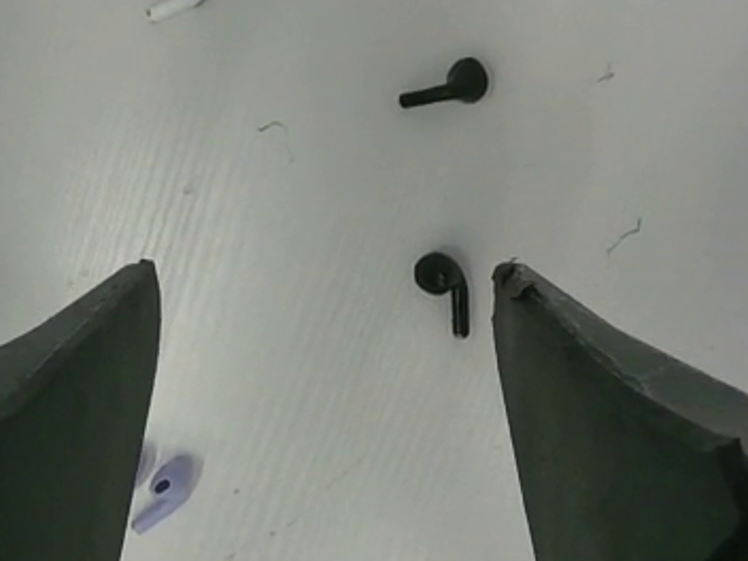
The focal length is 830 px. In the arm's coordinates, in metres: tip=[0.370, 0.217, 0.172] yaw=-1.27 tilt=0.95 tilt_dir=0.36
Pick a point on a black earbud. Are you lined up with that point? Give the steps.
Black earbud: pixel (443, 277)
Going straight down, the gripper lands at: (364, 257)
Gap right in the image ≈ 0.028 m
Gap up in the image ≈ -0.007 m
Image right, in the arm's axes = (cos(yaw), sin(yaw)) = (cos(-1.27), sin(-1.27)) = (0.296, -0.955)
Image up, in the arm's axes = (-sin(yaw), cos(yaw)) = (0.955, 0.296)
Move = gap right · image right + gap up · image up = 0.028 · (0.296, -0.955) + (-0.007) · (0.955, 0.296) = (0.002, -0.029) m
New position = tip + move = (0.370, 0.217) + (0.002, -0.029) = (0.372, 0.188) m
Distance to move = √(0.002² + (-0.029)²) = 0.029 m
Lined up (within 0.02 m)? 0.029 ≥ 0.02, so no
